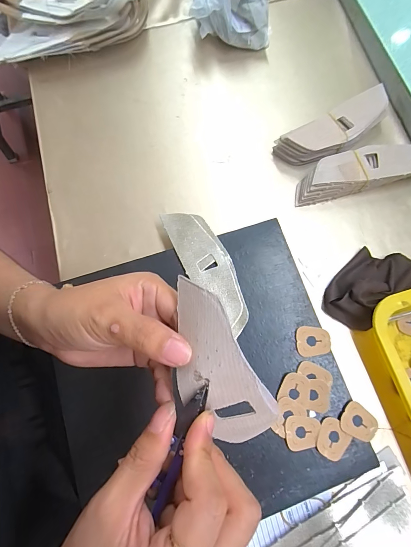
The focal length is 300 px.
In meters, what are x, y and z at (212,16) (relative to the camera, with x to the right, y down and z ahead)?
(0.011, -0.379, 0.442)

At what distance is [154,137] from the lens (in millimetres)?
439

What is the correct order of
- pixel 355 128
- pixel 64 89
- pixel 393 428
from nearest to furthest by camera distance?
pixel 393 428
pixel 355 128
pixel 64 89

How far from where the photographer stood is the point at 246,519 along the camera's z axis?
0.458 feet

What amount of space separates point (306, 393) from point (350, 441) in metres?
0.06

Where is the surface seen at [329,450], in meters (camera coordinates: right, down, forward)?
(0.129, 0.186, 0.315)

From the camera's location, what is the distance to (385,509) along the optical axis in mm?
306

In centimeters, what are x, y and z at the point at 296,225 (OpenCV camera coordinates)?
(12.4, -6.5, 41.0)

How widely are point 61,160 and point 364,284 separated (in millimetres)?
440

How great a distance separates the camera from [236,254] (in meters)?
0.37

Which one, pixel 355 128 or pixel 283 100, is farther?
pixel 283 100

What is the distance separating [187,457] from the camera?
0.15 metres

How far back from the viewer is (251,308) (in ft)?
1.17

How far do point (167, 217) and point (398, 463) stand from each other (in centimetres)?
38.7

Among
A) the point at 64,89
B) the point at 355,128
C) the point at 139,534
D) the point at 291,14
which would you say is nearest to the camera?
the point at 139,534

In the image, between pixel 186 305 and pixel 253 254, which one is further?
pixel 253 254

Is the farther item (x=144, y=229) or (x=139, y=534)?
(x=144, y=229)

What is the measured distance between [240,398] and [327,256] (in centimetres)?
28.8

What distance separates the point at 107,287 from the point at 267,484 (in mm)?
270

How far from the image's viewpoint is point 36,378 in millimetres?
347

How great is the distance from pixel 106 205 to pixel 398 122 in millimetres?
439

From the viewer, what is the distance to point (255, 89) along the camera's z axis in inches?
18.23

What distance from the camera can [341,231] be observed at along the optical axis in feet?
1.34
